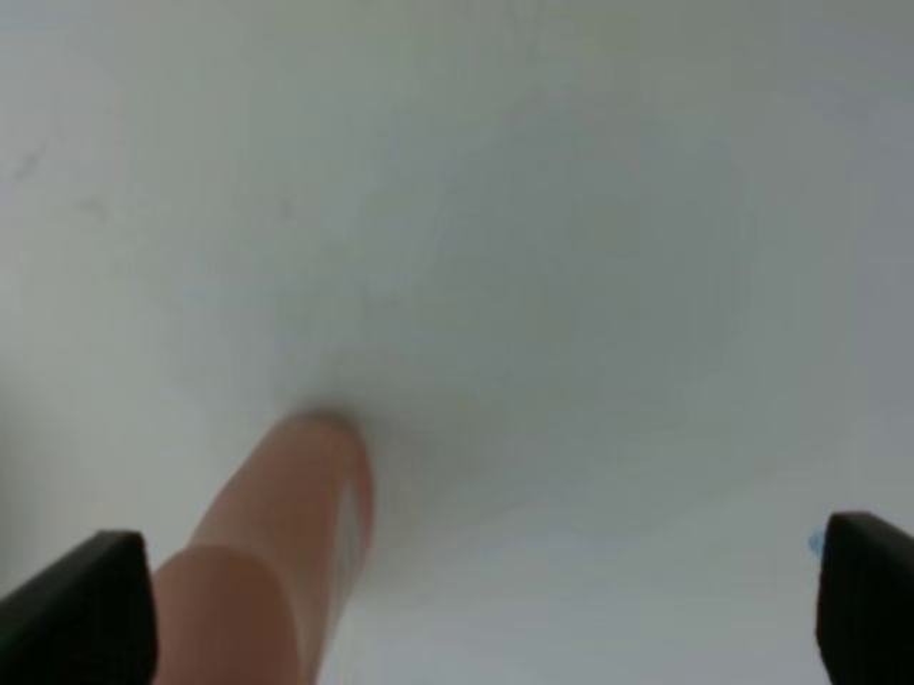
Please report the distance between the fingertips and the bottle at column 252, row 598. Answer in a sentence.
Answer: Distance from the claw tips to the bottle at column 252, row 598 is estimated at 5.1 centimeters.
